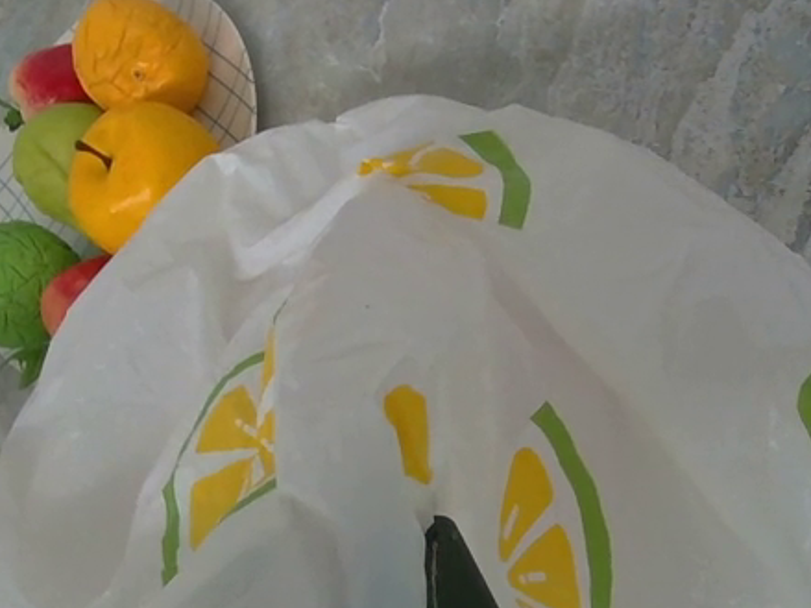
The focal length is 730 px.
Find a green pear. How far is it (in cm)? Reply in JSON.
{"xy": [41, 152], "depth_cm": 38.2}
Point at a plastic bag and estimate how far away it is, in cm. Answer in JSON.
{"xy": [797, 503], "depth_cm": 19.4}
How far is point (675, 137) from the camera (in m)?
0.282
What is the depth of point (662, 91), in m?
0.288
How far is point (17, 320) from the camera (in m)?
0.383
